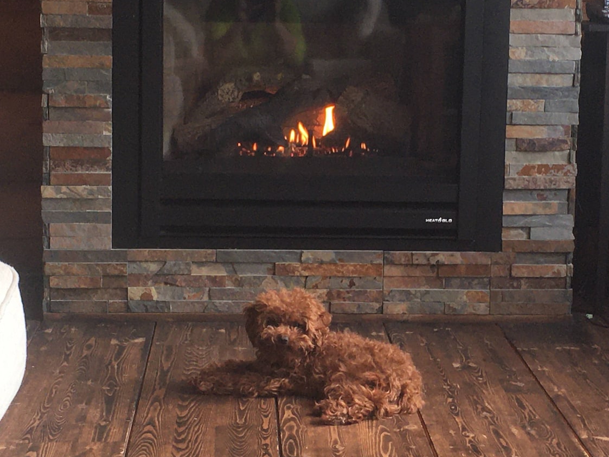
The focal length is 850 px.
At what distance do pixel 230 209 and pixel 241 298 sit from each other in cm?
26

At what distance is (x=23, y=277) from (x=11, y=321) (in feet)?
5.18

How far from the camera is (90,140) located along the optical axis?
2.40 m

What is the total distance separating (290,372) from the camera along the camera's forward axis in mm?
1823

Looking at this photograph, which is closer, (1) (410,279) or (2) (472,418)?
(2) (472,418)

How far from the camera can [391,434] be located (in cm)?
164

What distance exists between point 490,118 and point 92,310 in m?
1.27

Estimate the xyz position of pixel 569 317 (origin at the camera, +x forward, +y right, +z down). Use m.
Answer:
(2.52, 0.79, 0.26)

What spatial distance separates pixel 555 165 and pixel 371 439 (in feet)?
3.86

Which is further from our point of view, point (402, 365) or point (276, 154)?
point (276, 154)

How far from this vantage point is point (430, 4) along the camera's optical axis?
2.39 m

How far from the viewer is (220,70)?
2433 mm

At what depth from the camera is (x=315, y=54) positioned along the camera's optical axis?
7.97 feet

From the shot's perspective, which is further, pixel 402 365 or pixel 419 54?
pixel 419 54

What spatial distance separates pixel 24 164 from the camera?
9.20 ft

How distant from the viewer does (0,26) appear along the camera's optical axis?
2.74 meters

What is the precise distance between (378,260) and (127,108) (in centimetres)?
84

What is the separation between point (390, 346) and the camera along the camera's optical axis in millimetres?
1868

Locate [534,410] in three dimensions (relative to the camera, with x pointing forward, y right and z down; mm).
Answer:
(1777, 481, 381)

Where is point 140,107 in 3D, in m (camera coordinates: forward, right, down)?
(2.39, -0.46, -0.34)

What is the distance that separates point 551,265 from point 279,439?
1210 mm
